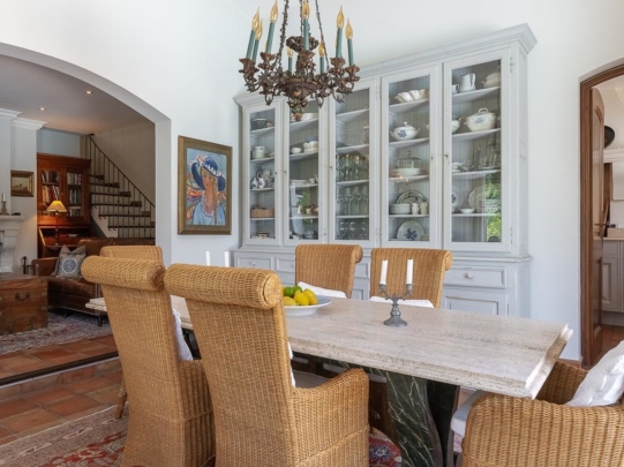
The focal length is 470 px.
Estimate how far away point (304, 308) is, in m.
2.053
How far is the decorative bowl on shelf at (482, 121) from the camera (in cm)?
338.9
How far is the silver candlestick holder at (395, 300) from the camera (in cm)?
181.0
